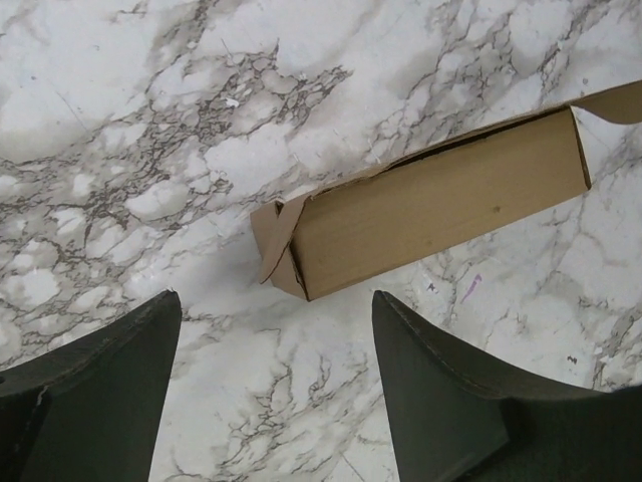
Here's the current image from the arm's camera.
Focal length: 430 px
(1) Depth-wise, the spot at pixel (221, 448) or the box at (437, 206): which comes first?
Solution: The box at (437, 206) is nearer.
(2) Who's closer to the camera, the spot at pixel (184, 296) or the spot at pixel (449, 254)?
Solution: The spot at pixel (184, 296) is the nearer one.
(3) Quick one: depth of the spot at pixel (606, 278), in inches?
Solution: Close to 14.5 inches.
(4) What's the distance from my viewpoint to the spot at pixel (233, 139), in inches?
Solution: About 11.6 inches.
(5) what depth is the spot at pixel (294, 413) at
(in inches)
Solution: It's 11.6 inches away.
